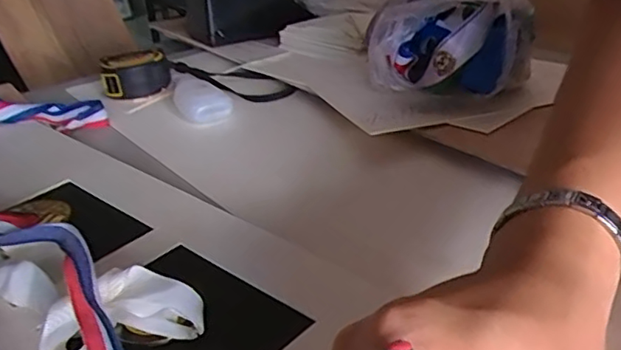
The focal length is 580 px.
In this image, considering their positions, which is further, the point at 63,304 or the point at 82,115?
the point at 82,115

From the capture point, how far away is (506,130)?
439mm

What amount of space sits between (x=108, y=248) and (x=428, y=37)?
0.292m

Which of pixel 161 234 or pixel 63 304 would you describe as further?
pixel 161 234

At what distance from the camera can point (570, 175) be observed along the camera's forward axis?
9.52 inches

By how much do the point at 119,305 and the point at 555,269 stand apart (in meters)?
0.183

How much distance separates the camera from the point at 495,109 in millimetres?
474

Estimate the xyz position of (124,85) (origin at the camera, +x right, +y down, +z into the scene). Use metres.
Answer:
(-0.181, -0.087, 0.570)

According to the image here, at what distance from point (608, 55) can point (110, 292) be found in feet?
0.868

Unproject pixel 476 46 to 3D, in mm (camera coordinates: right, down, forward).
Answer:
(129, -100, 454)

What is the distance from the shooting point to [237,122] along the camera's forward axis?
54.2 cm

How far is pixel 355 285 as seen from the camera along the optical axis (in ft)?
1.181

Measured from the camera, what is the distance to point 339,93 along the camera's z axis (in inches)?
21.32

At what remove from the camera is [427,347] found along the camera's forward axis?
6.34 inches

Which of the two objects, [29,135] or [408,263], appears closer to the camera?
[408,263]

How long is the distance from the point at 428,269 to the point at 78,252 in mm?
208

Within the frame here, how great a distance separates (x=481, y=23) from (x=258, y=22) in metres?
0.312

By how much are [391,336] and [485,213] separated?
24.1 centimetres

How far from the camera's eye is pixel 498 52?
0.461 metres

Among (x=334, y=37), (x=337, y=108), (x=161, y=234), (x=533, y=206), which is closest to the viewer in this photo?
(x=533, y=206)

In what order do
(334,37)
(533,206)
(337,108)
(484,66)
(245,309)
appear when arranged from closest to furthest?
(533,206) < (245,309) < (484,66) < (337,108) < (334,37)

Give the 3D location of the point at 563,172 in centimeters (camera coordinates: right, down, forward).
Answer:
(10.6, -0.1, 24.4)

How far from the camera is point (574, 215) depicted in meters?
0.223
